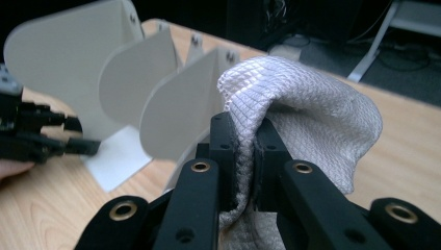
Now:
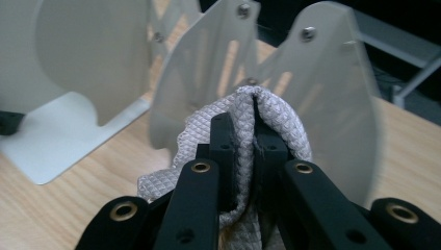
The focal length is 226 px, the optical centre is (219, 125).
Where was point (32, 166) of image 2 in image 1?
[104, 178]
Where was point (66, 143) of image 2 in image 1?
[125, 162]
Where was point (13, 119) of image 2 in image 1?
[93, 144]
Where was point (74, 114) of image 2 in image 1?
[132, 140]
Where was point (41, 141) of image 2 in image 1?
[110, 160]
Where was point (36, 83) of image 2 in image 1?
[108, 119]
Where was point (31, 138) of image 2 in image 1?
[105, 158]
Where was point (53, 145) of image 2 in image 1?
[117, 163]
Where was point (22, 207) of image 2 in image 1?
[96, 207]
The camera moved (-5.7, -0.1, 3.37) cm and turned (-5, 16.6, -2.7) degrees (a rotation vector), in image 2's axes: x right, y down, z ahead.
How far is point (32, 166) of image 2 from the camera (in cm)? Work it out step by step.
In image 1: (104, 178)
Lens distortion: small
Without the rotation = (104, 178) rotated by (5, -16.6, 2.7) degrees = (5, 159)
Disparity in x = 5 - 32 = -27 px
Pixels from centre = 5 - 219 = -214 px
Depth = (focal length · move right - pixels from centre · move ahead) / disparity = (226 · (-5.7) - (-214) · 3.37) / (-27) = (-1288.2 - (-721.18)) / (-27) = -567.02 / (-27) = 21.0 cm
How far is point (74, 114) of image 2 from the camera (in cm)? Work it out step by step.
In image 1: (132, 140)
Lens distortion: small
Without the rotation = (132, 140) rotated by (5, -16.6, 2.7) degrees = (45, 114)
Disparity in x = 45 - 74 = -29 px
Pixels from centre = 45 - 219 = -174 px
Depth = (focal length · move right - pixels from centre · move ahead) / disparity = (226 · (-5.7) - (-174) · 3.37) / (-29) = (-1288.2 - (-586.38)) / (-29) = -701.82 / (-29) = 24.2 cm
